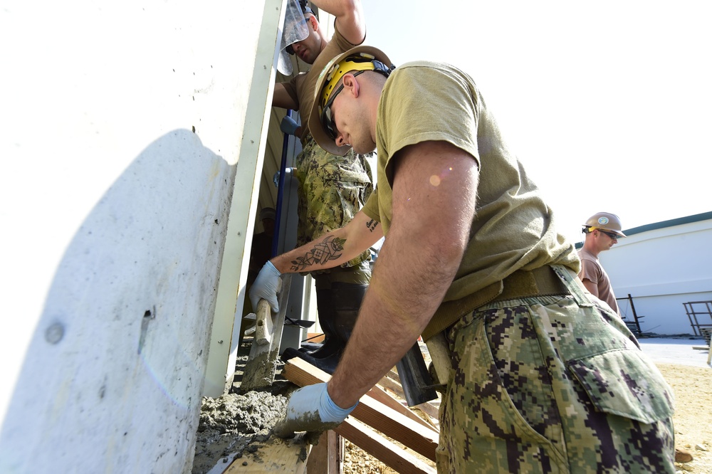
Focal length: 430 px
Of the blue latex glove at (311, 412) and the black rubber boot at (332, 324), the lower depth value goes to the blue latex glove.
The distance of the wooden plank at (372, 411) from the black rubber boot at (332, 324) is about twenty inches.
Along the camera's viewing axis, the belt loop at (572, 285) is thirty-one inches out.
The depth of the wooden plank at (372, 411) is forty-two inches.
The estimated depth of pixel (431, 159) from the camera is twenty-six inches.
